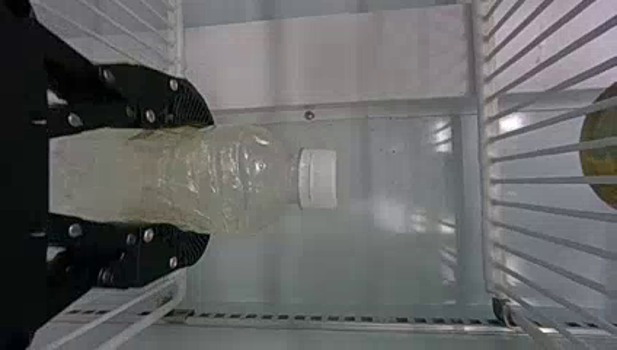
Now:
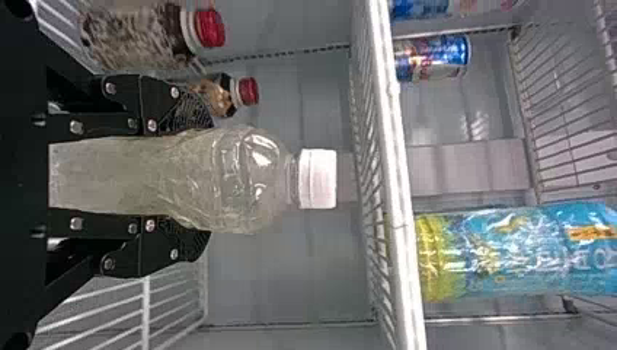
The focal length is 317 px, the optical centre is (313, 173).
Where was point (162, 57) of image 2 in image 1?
out of view
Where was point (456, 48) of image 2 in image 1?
out of view
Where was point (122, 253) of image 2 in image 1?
on the gripper
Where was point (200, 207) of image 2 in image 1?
moved
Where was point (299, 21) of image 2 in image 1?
out of view
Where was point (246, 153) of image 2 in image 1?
moved
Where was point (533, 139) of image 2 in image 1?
out of view
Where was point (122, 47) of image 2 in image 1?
out of view
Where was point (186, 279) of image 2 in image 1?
hidden
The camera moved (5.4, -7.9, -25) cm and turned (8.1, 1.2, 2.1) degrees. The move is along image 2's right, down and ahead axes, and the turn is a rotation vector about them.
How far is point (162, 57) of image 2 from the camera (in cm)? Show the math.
Same point in image 1: out of view, so can't triangulate
Depth by eye ≈ 30.9 cm
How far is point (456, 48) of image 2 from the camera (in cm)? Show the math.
Same point in image 1: out of view, so can't triangulate
Depth by eye ≈ 38.7 cm
